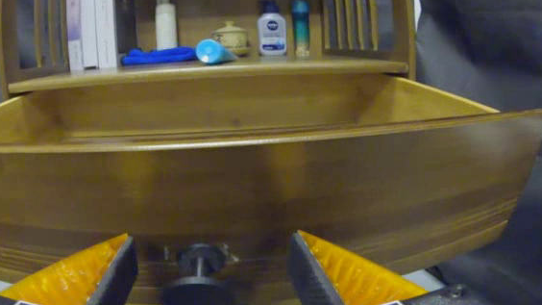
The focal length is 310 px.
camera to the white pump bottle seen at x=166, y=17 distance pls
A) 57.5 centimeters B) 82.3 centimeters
A) 57.5 centimeters
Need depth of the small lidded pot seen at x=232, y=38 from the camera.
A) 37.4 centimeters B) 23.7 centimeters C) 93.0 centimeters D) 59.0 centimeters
D) 59.0 centimeters
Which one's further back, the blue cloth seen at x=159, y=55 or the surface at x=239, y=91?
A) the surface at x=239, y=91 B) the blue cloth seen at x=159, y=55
B) the blue cloth seen at x=159, y=55
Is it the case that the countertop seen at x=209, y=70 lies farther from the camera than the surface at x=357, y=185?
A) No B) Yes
B) Yes
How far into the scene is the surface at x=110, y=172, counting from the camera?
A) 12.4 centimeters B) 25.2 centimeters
A) 12.4 centimeters
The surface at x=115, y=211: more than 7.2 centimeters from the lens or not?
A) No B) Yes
B) Yes
